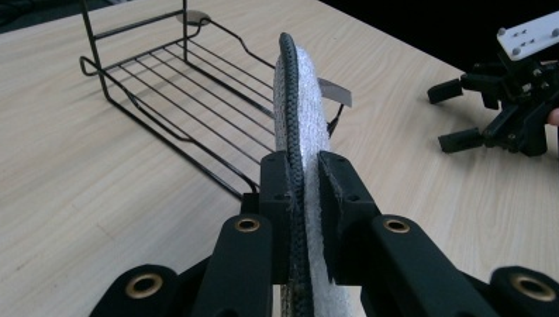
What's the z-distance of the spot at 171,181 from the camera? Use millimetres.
255
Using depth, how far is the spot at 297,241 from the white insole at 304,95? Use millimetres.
71
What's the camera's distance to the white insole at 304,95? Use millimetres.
135
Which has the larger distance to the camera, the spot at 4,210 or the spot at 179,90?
spot at 179,90
